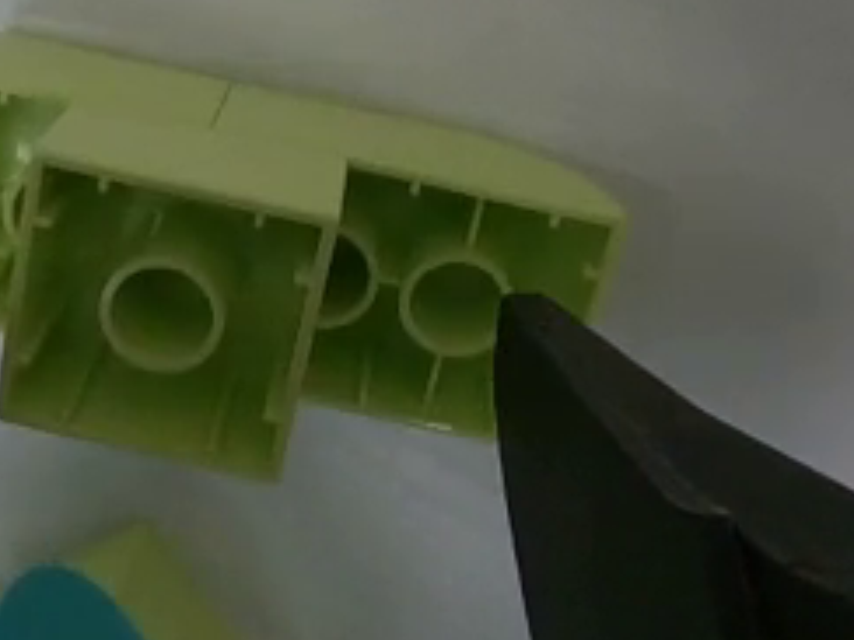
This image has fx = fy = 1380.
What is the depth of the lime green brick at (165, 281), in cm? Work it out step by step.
Physical size ~ 3.4 cm
Edges: (133, 445), (196, 129)
Apparent size = sqrt((196 - 133)**2 + (445 - 129)**2) = 322 px
Distance = focal length * physical size / apparent size = 1380 * 3.4 / 322 = 14.6 cm
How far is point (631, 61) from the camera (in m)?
0.169
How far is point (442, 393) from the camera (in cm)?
16.3
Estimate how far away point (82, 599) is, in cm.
17.5
